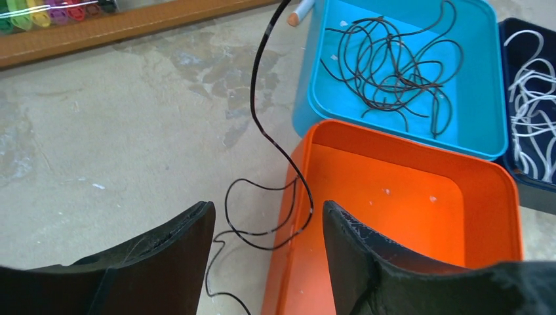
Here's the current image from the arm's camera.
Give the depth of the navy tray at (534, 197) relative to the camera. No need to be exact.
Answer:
0.27 m
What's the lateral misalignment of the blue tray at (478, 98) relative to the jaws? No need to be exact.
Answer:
right by 0.21 m
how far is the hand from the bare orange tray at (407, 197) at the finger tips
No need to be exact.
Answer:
0.18 m
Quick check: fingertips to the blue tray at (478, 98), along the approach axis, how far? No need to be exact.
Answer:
0.16 m
